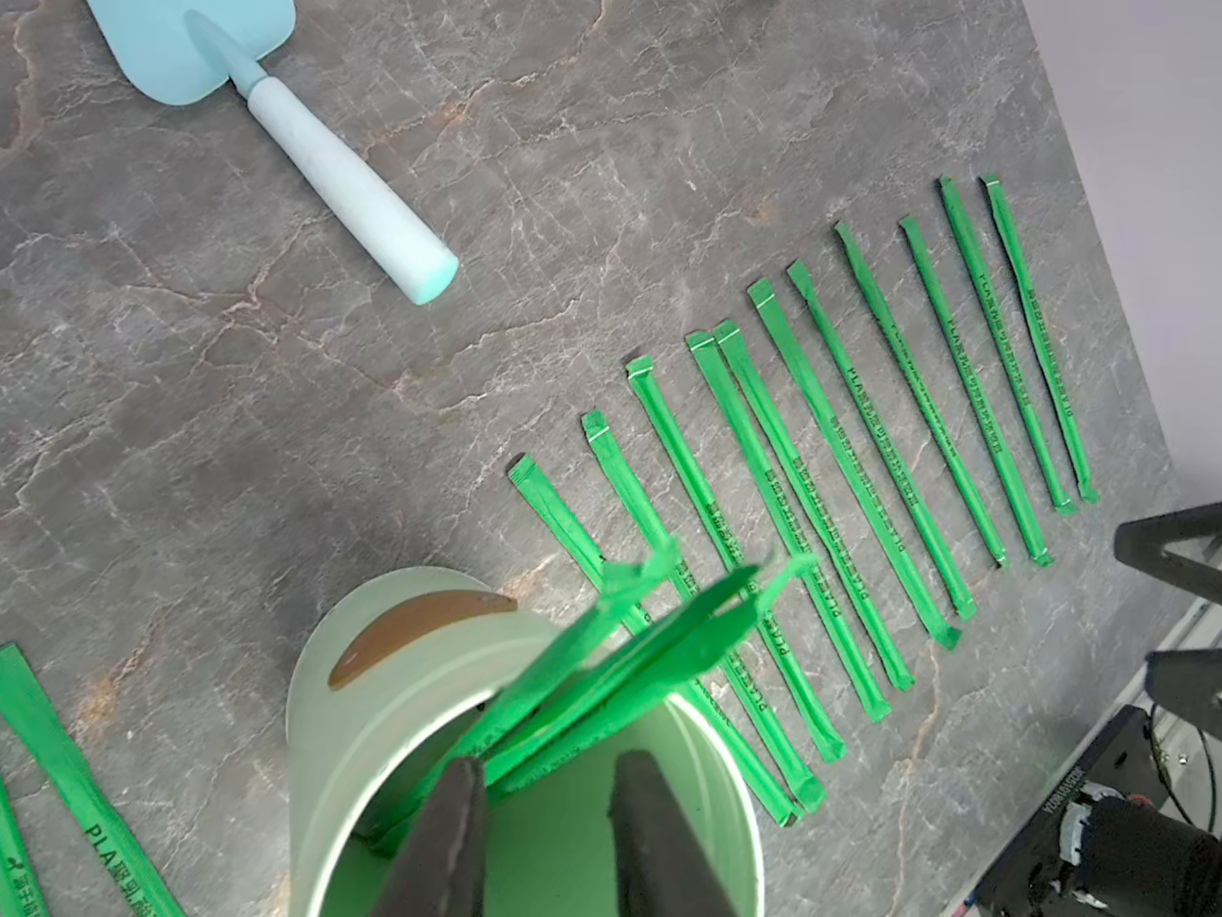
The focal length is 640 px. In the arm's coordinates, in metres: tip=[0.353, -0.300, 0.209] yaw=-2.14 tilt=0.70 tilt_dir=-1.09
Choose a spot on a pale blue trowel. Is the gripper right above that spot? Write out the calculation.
Pale blue trowel: at (193, 8)
Spot straight below the gripper: (469, 718)
Offset right in the image ≈ -0.076 m
Offset up in the image ≈ 0.225 m
Image right, in the arm's axes = (cos(yaw), sin(yaw)) = (cos(-2.14), sin(-2.14)) = (-0.539, -0.842)
Image up, in the arm's axes = (-sin(yaw), cos(yaw)) = (0.842, -0.539)
Move = offset right × image right + offset up × image up = -0.076 × (-0.539, -0.842) + 0.225 × (0.842, -0.539) = (0.230, -0.057) m
Goal = tip + move = (0.353, -0.300) + (0.230, -0.057) = (0.583, -0.357) m
Length of the move = √(0.230² + (-0.057)²) = 0.237 m
Lined up (within 0.02 m)? 0.237 ≥ 0.02, so no
